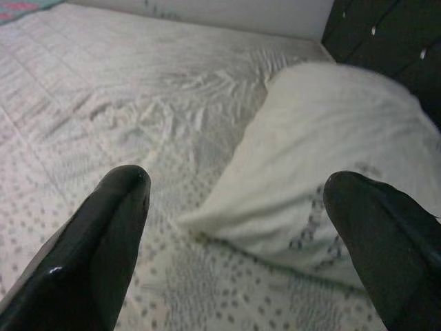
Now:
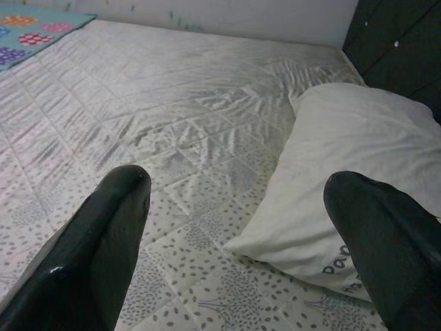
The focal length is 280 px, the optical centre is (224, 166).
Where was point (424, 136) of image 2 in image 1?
[402, 105]
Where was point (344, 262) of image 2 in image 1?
[312, 234]
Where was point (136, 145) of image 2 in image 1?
[90, 119]
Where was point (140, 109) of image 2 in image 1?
[101, 86]
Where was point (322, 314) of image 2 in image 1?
[290, 300]
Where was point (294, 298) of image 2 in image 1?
[258, 281]
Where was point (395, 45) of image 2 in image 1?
[372, 32]
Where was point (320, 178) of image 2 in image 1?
[286, 143]
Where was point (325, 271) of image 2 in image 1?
[292, 246]
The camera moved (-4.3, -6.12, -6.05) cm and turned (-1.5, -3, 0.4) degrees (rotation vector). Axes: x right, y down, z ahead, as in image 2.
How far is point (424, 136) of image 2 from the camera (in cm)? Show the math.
In image 1: (402, 105)
Lens distortion: small
With the camera's turn undone = (402, 105) rotated by (1.5, 3, -0.4) degrees = (424, 94)
Disparity in y = 94 − 136 = -42 px
Pixels from centre = 94 − 166 = -72 px
Depth = (focal length × move down − pixels from centre × move ahead) ÷ disparity = (280 × (-6.12) − (-72) × (-6.05)) ÷ (-42) = (-1713.6 − 435.6) ÷ (-42) = -2149.2 ÷ (-42) = 51.2 cm
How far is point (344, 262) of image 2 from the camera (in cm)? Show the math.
In image 1: (312, 234)
Lens distortion: small
With the camera's turn undone = (312, 234) rotated by (1.5, 3, -0.4) degrees = (328, 227)
Disparity in y = 227 − 262 = -35 px
Pixels from centre = 227 − 166 = 61 px
Depth = (focal length × move down − pixels from centre × move ahead) ÷ disparity = (280 × (-6.12) − 61 × (-6.05)) ÷ (-35) = (-1713.6 − (-369.05)) ÷ (-35) = -1344.55 ÷ (-35) = 38.4 cm
